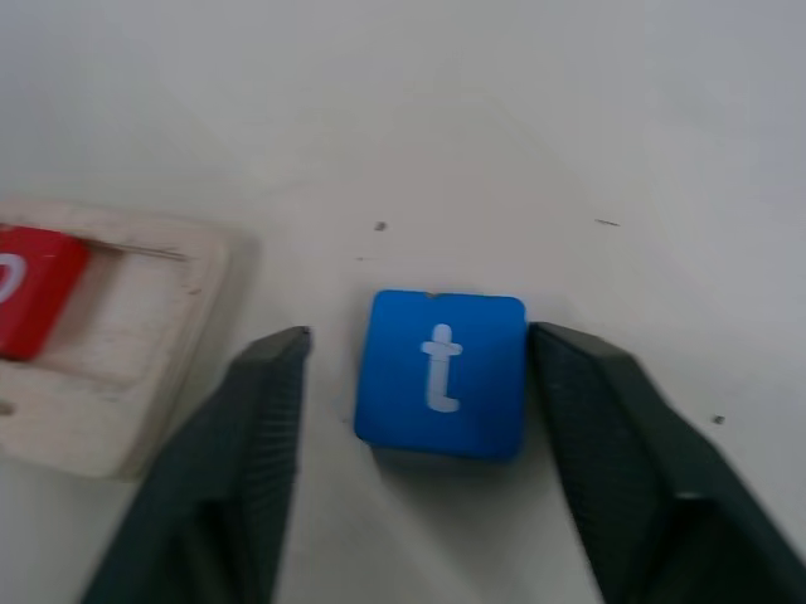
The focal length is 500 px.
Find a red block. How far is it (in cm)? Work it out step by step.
Position in the image: (32, 288)
Edge pixels: (45, 229), (45, 340)
Apparent span = 340 − 229 = 111 px
Real span ≈ 2.9 cm
Distance from the camera = focal length × real span / apparent span = 500 × 2.9 / 111 = 13.1 cm
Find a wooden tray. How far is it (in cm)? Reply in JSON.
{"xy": [120, 352], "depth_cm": 11.9}
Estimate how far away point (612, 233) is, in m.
0.126
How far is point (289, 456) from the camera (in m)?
0.081
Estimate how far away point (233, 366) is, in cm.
7.7
